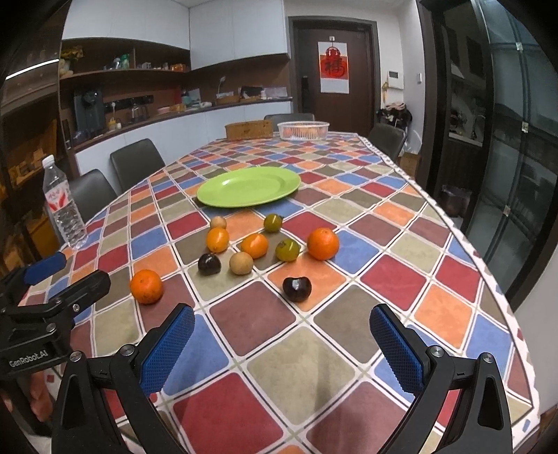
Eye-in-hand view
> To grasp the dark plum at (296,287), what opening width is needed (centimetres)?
2.8 centimetres
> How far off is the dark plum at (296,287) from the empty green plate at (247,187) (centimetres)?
31.9 centimetres
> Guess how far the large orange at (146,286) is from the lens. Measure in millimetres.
199 millimetres
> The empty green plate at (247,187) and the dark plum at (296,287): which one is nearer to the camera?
The dark plum
